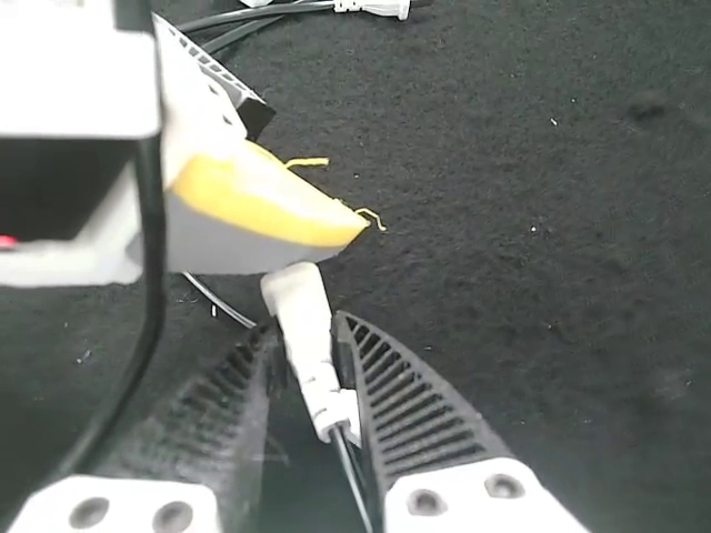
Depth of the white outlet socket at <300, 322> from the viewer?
Approx. 4.8 inches.

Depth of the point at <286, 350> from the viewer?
Approx. 4.8 inches.

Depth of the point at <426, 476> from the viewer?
Approx. 3.1 inches.

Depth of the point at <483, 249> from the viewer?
Approx. 8.5 inches.

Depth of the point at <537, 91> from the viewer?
Approx. 10.2 inches.

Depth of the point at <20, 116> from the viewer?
Approx. 2.6 inches.

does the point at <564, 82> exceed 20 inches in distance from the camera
No.

